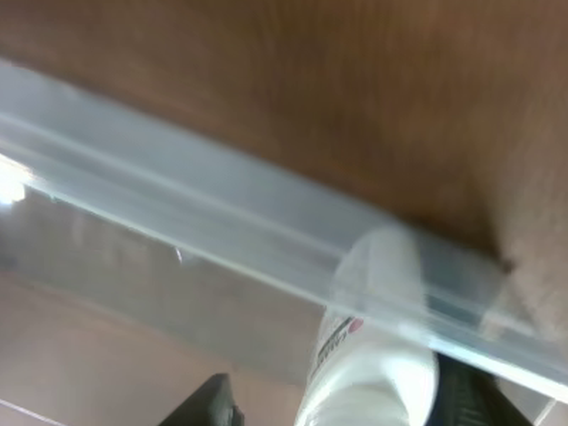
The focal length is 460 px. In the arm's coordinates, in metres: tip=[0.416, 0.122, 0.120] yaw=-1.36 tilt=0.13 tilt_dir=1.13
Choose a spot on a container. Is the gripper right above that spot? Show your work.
Container: pixel (107, 257)
Going straight down, the gripper lands at: (356, 212)
Error right in the picture ≈ -0.129 m
Error up in the picture ≈ -0.031 m
Picture right, in the arm's axes = (cos(yaw), sin(yaw)) = (cos(-1.36), sin(-1.36)) = (0.209, -0.978)
Picture up, in the arm's axes = (-sin(yaw), cos(yaw)) = (0.978, 0.209)
Move = error right × picture right + error up × picture up = -0.129 × (0.209, -0.978) + (-0.031) × (0.978, 0.209) = (-0.057, 0.120) m
New position = tip + move = (0.416, 0.122) + (-0.057, 0.120) = (0.359, 0.242) m
Length of the move = √((-0.057)² + 0.120²) = 0.133 m
Lined up (within 0.02 m)? 0.133 ≥ 0.02, so no
